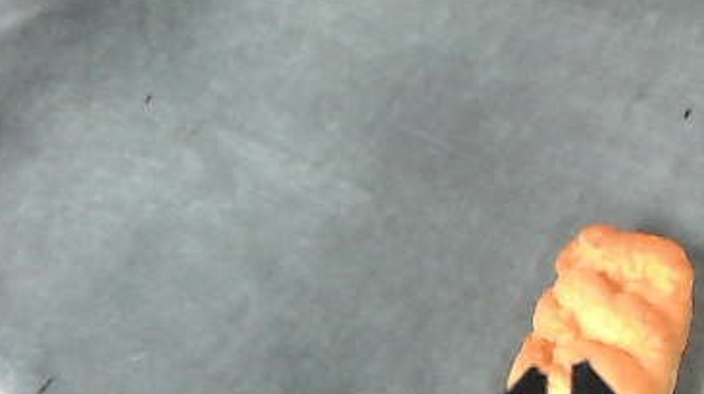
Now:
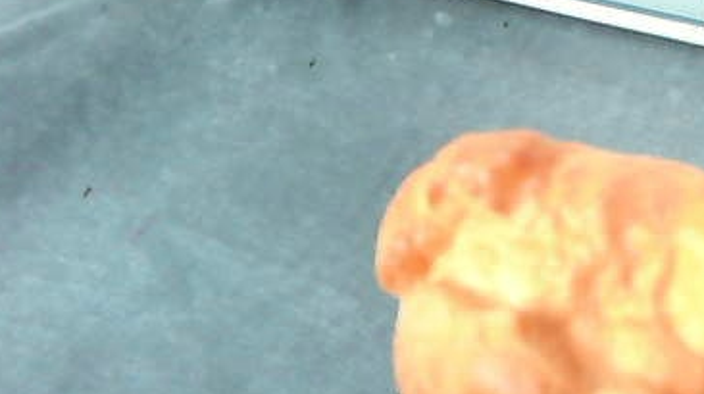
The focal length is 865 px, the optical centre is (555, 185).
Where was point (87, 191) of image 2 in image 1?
[148, 98]
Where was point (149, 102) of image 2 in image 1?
[199, 21]
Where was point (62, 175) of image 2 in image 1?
[127, 84]
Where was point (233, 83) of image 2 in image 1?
[271, 4]
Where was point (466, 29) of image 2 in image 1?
out of view
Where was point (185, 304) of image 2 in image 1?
[229, 194]
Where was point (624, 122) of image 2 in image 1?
[605, 41]
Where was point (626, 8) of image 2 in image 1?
out of view
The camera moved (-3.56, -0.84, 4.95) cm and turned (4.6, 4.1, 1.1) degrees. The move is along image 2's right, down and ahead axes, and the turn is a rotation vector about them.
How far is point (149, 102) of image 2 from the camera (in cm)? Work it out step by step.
Match in image 1: (199, 21)
Lens distortion: small
Without the rotation = (199, 21) rotated by (-4.6, -4.1, -1.1) degrees = (127, 95)
Shift in x = 127 - 149 = -22 px
Pixels from centre = 127 - 555 = -428 px
Depth = (focal length · move right - pixels from centre · move ahead) / shift = (865 · (-3.56) - (-428) · 4.95) / (-22) = (-3079.4 - (-2118.6)) / (-22) = -960.8 / (-22) = 43.7 cm
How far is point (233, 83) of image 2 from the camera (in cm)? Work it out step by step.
Match in image 1: (271, 4)
Lens distortion: small
Without the rotation = (271, 4) rotated by (-4.6, -4.1, -1.1) degrees = (202, 78)
Shift in x = 202 - 233 = -31 px
Pixels from centre = 202 - 555 = -353 px
Depth = (focal length · move right - pixels from centre · move ahead) / shift = (865 · (-3.56) - (-353) · 4.95) / (-31) = (-3079.4 - (-1747.35)) / (-31) = -1332.05 / (-31) = 43.0 cm
